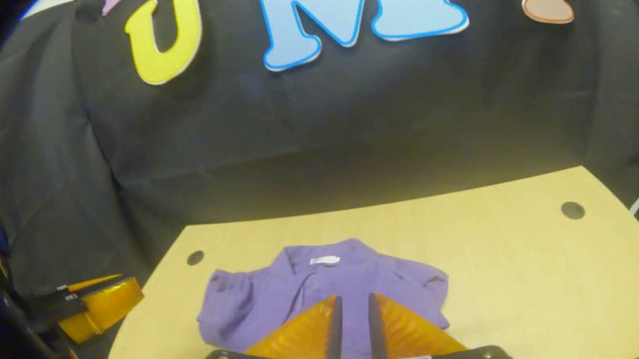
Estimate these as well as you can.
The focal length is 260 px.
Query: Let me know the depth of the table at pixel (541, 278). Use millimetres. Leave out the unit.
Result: 249
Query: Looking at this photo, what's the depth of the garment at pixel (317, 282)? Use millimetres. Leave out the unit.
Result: 378
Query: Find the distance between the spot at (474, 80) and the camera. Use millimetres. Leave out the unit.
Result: 373
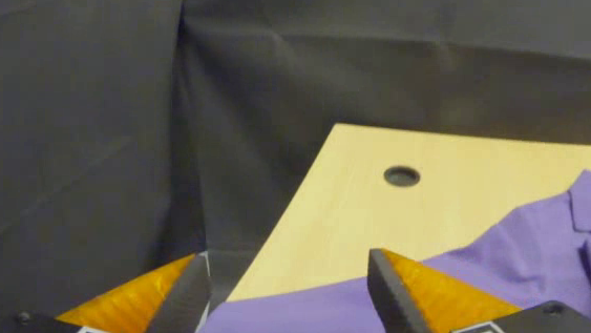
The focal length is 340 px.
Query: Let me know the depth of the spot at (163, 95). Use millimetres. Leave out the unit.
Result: 779
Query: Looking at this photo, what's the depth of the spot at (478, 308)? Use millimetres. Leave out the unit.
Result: 92
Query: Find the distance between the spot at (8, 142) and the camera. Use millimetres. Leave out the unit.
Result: 406
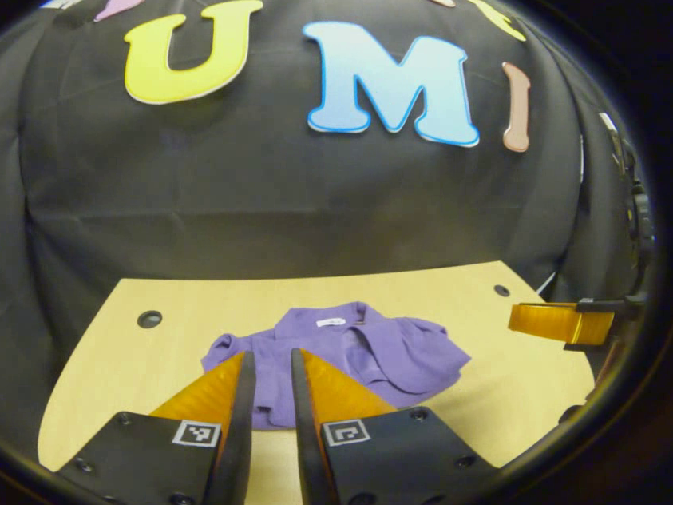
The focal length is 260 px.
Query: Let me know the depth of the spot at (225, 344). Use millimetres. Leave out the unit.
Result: 382
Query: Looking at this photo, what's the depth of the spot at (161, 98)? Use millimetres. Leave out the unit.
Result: 354
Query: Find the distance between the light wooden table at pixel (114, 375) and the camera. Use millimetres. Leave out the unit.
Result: 266
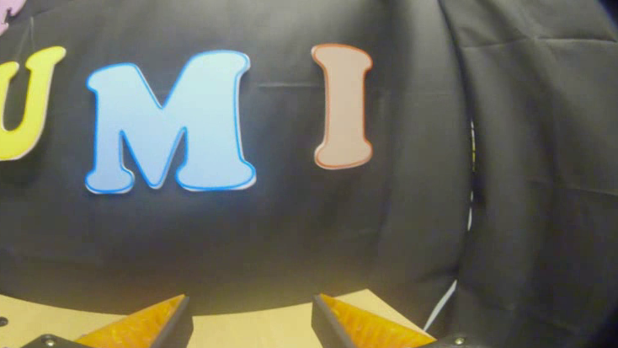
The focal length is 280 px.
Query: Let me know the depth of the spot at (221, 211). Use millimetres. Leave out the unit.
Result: 511
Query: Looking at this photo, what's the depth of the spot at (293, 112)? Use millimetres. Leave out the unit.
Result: 553
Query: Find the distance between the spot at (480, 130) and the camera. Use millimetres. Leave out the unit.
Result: 649
